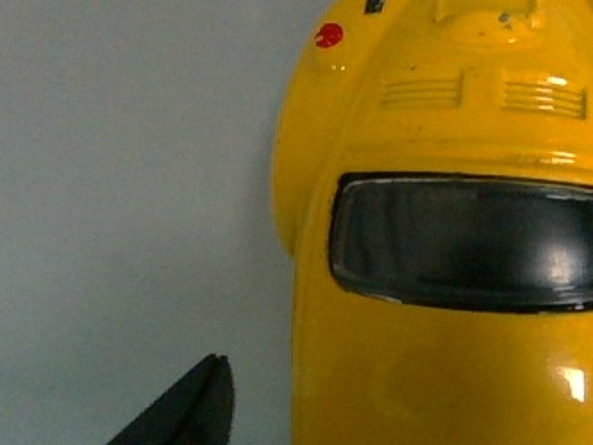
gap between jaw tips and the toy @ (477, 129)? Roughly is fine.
4 cm from the fingertips.

